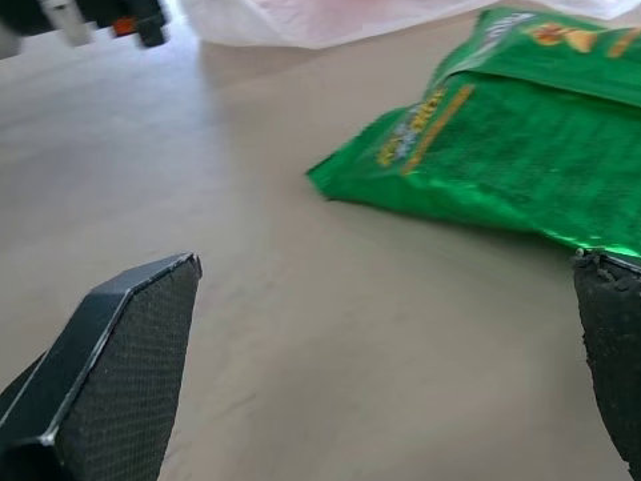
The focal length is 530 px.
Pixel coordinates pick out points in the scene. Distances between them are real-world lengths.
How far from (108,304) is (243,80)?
0.759 feet

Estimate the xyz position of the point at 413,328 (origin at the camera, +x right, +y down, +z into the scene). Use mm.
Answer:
(25, 24, 142)

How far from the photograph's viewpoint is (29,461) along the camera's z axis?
5.7 cm

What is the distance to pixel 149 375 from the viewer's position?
7.7 cm

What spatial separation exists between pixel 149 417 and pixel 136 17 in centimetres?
21.0

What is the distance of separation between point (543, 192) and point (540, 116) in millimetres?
35

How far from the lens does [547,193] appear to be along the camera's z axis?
0.140 m

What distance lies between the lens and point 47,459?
0.186 feet

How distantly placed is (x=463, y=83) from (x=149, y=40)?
149 mm

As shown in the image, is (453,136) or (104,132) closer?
(453,136)

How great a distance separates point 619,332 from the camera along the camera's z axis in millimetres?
79

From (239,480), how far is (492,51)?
0.537 ft

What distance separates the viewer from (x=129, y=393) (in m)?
0.071

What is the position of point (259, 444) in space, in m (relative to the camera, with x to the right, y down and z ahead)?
(-0.014, 0.047, 0.123)

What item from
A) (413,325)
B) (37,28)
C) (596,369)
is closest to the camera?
(596,369)

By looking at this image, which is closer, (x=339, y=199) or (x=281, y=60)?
(x=339, y=199)

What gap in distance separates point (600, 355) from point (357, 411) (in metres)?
0.059

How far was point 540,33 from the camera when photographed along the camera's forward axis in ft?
0.620

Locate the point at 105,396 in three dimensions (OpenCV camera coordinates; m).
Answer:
(-0.026, 0.019, 0.065)

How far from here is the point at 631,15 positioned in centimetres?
26.9

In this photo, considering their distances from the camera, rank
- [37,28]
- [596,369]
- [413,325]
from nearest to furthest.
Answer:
[596,369] → [413,325] → [37,28]

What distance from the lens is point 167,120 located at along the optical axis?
26.5cm

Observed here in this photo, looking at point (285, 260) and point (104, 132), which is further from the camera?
point (104, 132)
